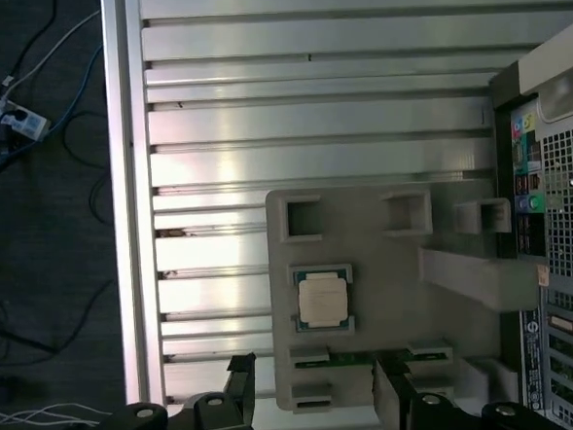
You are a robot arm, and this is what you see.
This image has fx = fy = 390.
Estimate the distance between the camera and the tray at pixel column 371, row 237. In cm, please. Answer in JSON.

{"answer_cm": 35.8}

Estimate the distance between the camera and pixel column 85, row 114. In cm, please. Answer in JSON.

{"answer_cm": 117.5}

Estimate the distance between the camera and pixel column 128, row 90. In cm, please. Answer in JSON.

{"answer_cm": 36.6}

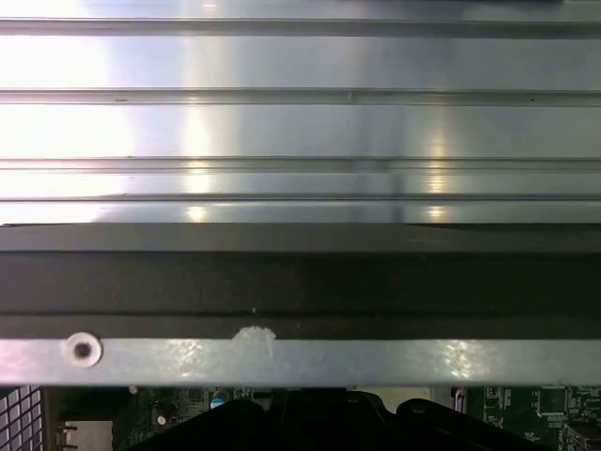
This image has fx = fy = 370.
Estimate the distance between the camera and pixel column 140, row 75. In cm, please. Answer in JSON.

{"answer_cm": 20.7}

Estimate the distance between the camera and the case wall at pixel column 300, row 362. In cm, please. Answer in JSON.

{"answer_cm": 5.2}

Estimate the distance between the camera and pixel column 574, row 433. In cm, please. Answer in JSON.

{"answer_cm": 20.6}

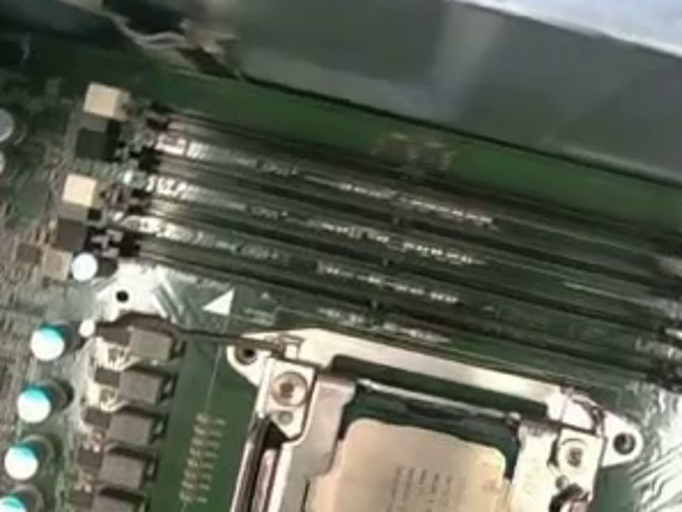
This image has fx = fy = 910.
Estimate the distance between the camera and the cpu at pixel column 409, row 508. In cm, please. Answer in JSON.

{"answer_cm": 21.4}

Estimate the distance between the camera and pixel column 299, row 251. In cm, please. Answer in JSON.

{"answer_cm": 22.2}

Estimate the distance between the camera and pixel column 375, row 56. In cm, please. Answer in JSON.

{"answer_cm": 17.8}

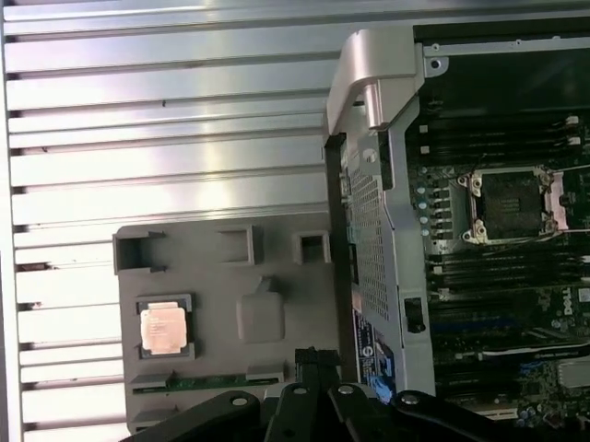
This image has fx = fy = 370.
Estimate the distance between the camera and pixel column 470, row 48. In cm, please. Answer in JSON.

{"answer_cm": 21.4}

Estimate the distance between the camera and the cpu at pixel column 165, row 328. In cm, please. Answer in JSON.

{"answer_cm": 34.7}

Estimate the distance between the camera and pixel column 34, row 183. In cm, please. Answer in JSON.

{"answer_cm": 37.0}

